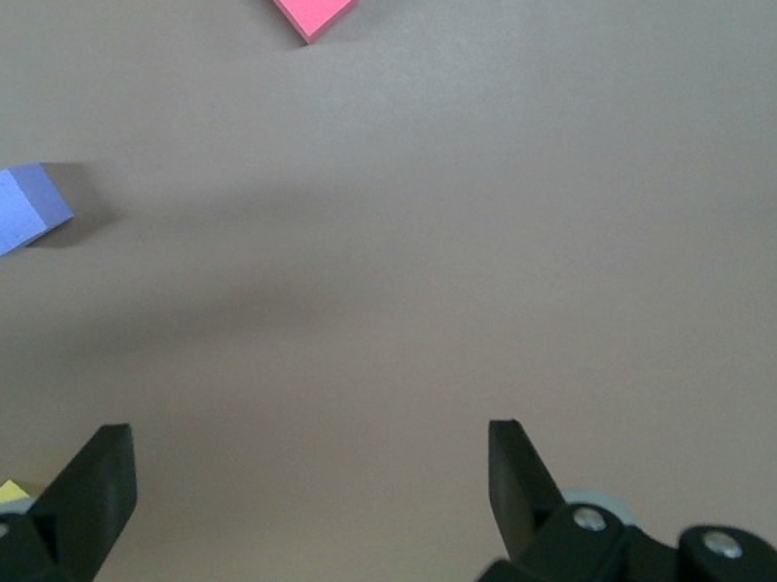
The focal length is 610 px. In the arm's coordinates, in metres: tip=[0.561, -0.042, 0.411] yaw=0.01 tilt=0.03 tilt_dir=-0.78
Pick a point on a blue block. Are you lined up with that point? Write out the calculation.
Blue block: at (14, 206)
Spot straight below the gripper: (327, 211)
Gap right in the picture ≈ -0.260 m
Gap up in the picture ≈ 0.018 m
Picture right, in the arm's axes = (cos(yaw), sin(yaw)) = (cos(0.01), sin(0.01)) = (1.000, 0.010)
Picture up, in the arm's axes = (-sin(yaw), cos(yaw)) = (-0.010, 1.000)
Move = gap right * picture right + gap up * picture up = -0.260 * (1.000, 0.010) + 0.018 * (-0.010, 1.000) = (-0.260, 0.015) m
Target = tip + move = (0.561, -0.042) + (-0.260, 0.015) = (0.301, -0.027) m
Distance to move = sqrt((-0.260)^2 + 0.015^2) = 0.260 m
Lined up (within 0.02 m)? 0.260 >= 0.02, so no
